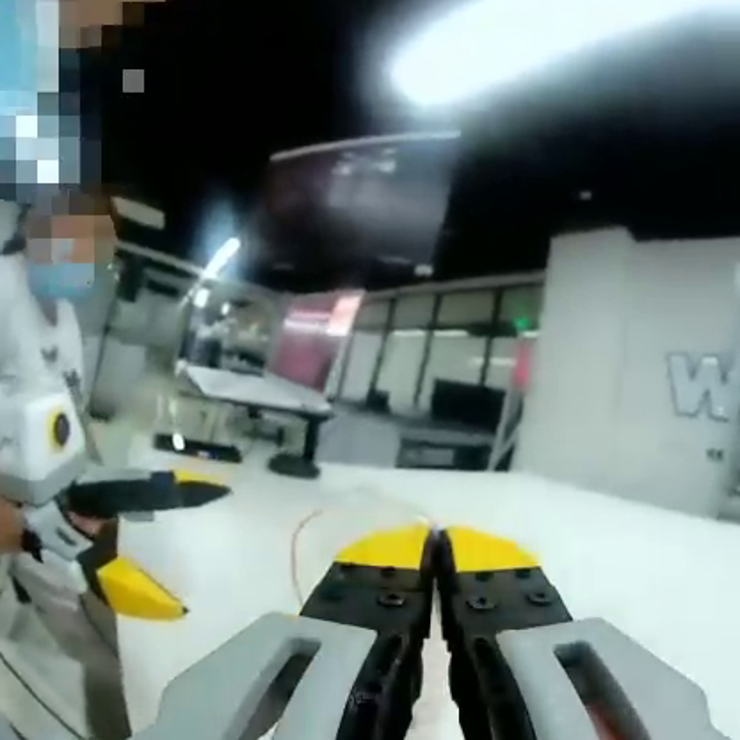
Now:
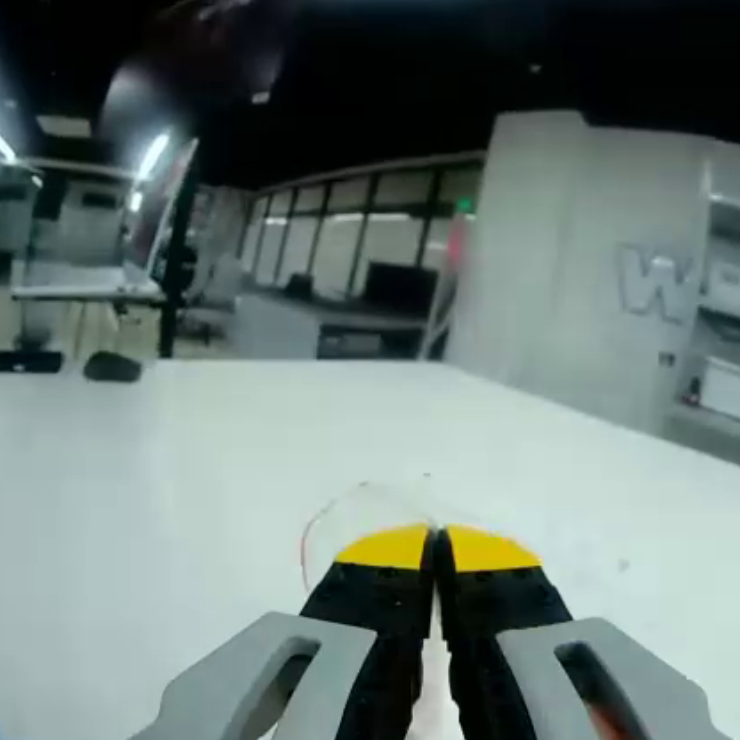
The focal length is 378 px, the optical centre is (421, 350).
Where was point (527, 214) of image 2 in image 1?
[583, 331]
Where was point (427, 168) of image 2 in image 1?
[490, 288]
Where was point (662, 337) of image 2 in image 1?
[711, 435]
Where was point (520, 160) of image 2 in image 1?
[575, 280]
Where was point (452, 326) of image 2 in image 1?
[519, 442]
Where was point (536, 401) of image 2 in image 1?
[607, 499]
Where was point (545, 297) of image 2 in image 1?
[602, 410]
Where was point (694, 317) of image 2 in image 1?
[738, 413]
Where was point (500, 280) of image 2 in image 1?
[560, 395]
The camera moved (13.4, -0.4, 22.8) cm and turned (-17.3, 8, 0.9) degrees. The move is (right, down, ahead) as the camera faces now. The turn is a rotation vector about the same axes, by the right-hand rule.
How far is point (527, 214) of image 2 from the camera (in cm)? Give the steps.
Match in image 1: (583, 331)
Lens distortion: too large to triangulate
Depth by eye ≈ 343.9 cm
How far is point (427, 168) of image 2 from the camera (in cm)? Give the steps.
Match in image 1: (490, 288)
Lens distortion: too large to triangulate
Depth by eye ≈ 422.0 cm
